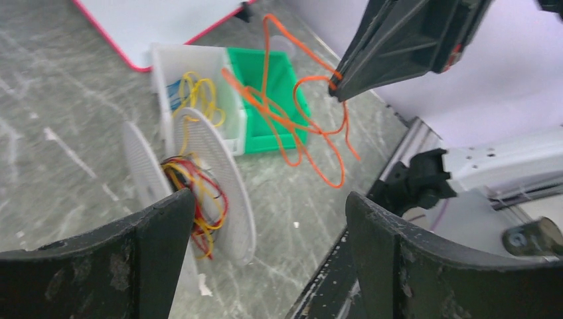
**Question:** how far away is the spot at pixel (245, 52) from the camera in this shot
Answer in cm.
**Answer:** 50.2 centimeters.

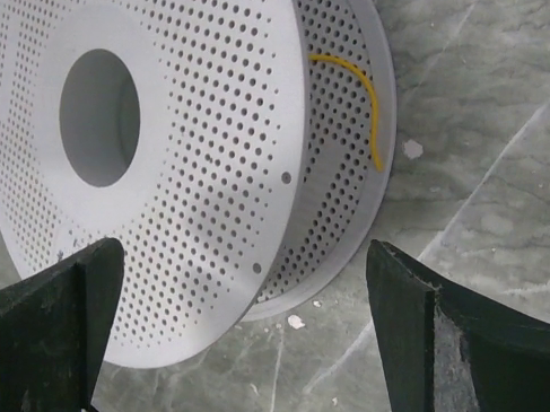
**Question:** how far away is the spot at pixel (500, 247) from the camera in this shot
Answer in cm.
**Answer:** 17.2 centimeters.

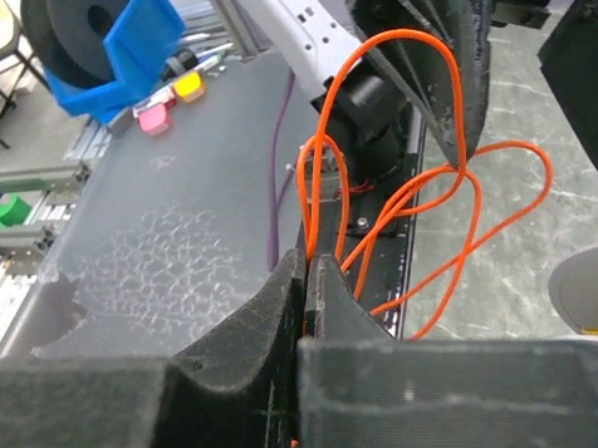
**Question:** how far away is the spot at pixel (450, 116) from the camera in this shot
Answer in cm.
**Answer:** 17.1 centimeters.

